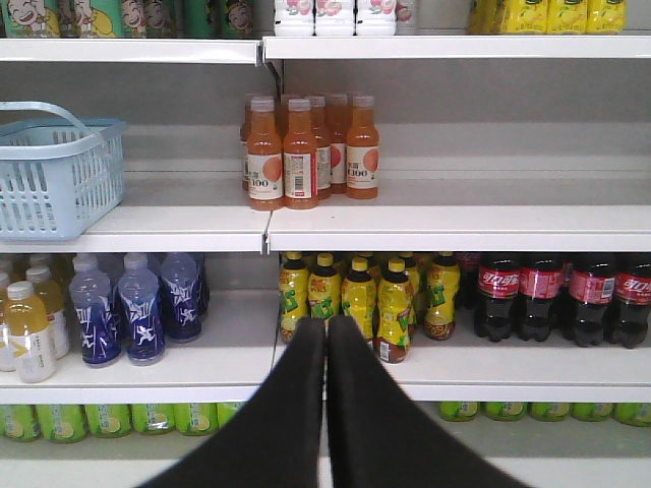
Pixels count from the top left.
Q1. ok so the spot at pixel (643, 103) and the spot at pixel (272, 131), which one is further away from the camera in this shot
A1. Measured from the camera, the farther of the spot at pixel (643, 103) and the spot at pixel (272, 131) is the spot at pixel (643, 103).

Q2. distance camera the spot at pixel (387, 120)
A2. Seen from the camera, the spot at pixel (387, 120) lies at a depth of 43.8 inches.

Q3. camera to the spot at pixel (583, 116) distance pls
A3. The spot at pixel (583, 116) is at a depth of 43.1 inches.

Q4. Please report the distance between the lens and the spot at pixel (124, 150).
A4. The spot at pixel (124, 150) has a depth from the camera of 44.5 inches.

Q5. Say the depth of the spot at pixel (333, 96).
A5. The z-distance from the camera to the spot at pixel (333, 96) is 39.1 inches.

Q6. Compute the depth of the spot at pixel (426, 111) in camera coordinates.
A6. The spot at pixel (426, 111) sits 43.4 inches from the camera.

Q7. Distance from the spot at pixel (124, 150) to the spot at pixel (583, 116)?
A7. In the real scene, the spot at pixel (583, 116) and the spot at pixel (124, 150) are separated by 39.8 inches, point to point.

